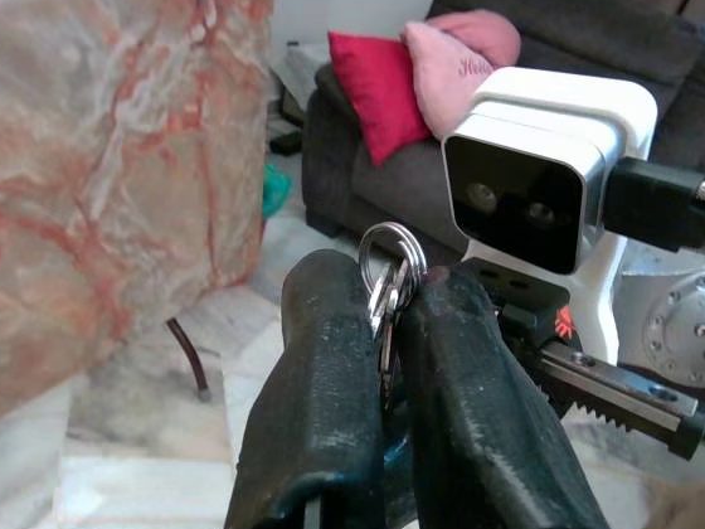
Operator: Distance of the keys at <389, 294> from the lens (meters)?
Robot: approx. 0.092 meters
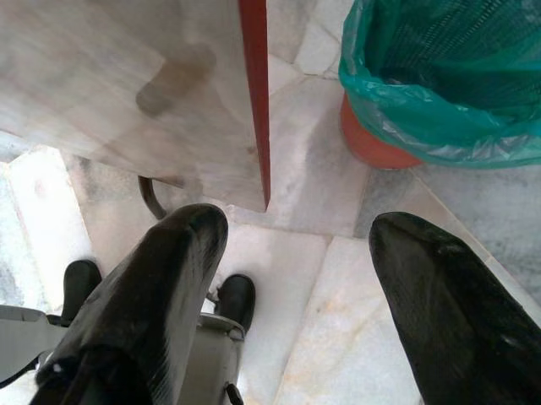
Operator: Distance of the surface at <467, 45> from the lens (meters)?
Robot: approx. 0.495 meters
